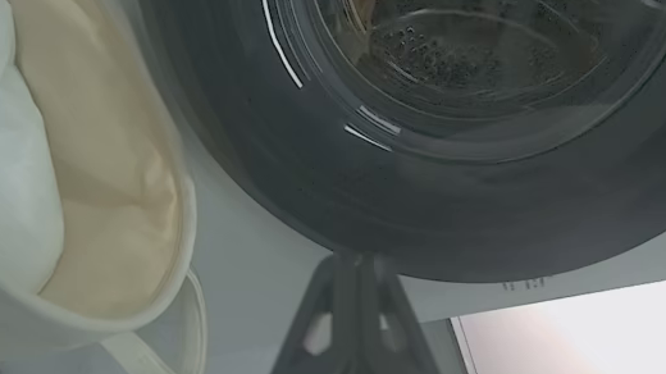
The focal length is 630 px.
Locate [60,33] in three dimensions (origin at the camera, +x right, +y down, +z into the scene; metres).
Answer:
(-0.222, -0.125, 0.531)

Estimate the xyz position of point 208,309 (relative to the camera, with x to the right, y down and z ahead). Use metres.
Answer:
(-0.131, 0.129, 0.668)

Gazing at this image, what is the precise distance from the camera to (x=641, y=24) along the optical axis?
44.5 cm

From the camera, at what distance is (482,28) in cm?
49.7

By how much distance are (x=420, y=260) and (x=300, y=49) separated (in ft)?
0.66

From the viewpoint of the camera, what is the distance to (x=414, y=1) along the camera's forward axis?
0.51 meters

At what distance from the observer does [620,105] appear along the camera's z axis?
18.27 inches

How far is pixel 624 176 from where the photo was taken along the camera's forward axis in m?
0.47

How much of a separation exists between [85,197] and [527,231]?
0.39 meters

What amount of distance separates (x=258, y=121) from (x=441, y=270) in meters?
0.20

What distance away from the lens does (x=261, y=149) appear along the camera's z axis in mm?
519

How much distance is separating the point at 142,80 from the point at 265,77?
115 millimetres

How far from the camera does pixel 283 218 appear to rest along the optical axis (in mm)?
543

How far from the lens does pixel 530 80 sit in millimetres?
495

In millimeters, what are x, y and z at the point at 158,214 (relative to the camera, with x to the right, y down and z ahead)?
(-148, 24, 544)

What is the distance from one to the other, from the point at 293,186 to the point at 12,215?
22.9cm

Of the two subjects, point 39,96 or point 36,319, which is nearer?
point 36,319

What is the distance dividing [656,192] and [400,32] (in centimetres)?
23.5

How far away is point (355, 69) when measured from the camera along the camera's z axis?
0.54 m
